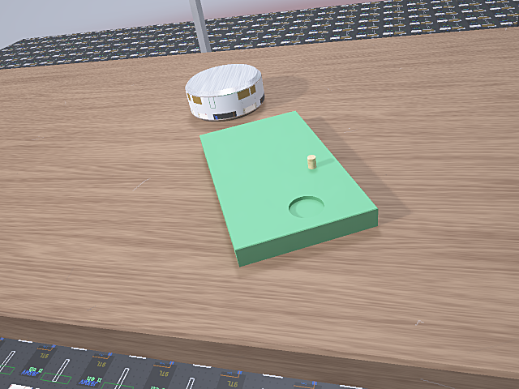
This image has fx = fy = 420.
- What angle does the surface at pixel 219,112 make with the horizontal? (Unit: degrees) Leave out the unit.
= 90
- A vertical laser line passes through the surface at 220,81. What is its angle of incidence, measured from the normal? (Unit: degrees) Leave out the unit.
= 0
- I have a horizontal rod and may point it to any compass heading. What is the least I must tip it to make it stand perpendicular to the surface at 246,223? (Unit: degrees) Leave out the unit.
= 90
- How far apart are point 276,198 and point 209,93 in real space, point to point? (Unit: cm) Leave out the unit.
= 18
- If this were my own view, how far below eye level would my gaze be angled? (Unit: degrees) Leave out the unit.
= 35
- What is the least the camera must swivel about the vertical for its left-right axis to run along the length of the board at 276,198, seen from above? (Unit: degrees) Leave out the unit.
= 76
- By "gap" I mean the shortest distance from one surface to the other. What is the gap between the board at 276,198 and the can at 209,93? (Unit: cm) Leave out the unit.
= 4
